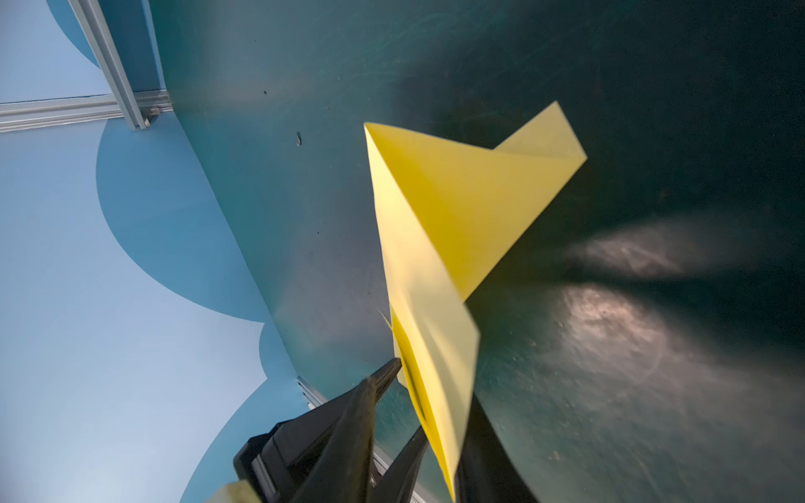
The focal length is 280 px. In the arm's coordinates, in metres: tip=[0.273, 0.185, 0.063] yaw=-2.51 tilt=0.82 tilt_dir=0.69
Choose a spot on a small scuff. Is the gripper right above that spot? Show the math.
Small scuff: pixel (299, 138)
Spot straight below the gripper: (488, 310)
Error right in the picture ≈ -0.166 m
Error up in the picture ≈ 0.046 m
Picture right, in the arm's axes = (cos(yaw), sin(yaw)) = (cos(-2.51), sin(-2.51)) = (-0.807, -0.590)
Picture up, in the arm's axes = (-sin(yaw), cos(yaw)) = (0.590, -0.807)
Move = error right · picture right + error up · picture up = -0.166 · (-0.807, -0.590) + 0.046 · (0.590, -0.807) = (0.161, 0.061) m
Target = tip + move = (0.273, 0.185) + (0.161, 0.061) = (0.434, 0.246) m
Length of the move = √(0.161² + 0.061²) = 0.172 m
Lined up (within 0.02 m)? 0.172 ≥ 0.02, so no
